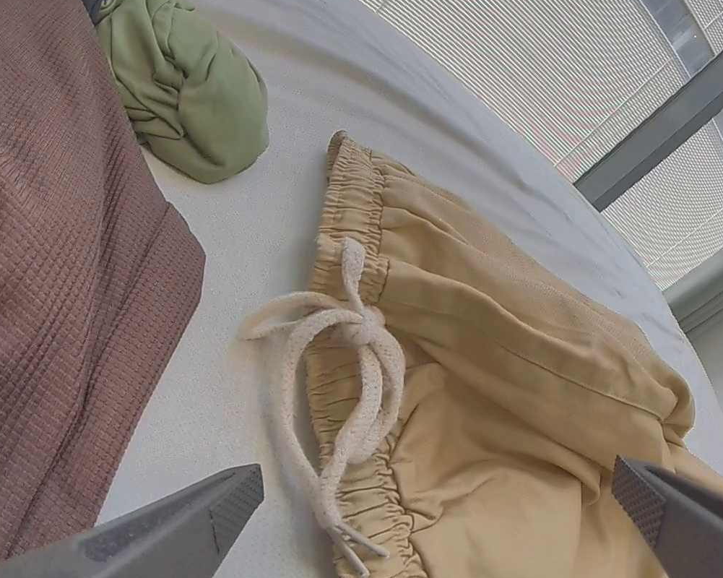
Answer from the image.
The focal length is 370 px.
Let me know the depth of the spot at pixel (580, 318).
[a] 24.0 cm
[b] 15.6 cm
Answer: [b] 15.6 cm
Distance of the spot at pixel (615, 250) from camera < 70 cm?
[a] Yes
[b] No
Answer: [b] No
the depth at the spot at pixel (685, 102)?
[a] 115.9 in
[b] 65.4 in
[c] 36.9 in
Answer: [c] 36.9 in
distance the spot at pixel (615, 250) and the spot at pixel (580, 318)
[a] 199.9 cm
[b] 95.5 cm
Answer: [b] 95.5 cm
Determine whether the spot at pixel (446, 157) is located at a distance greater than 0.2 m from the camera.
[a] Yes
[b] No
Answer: [a] Yes
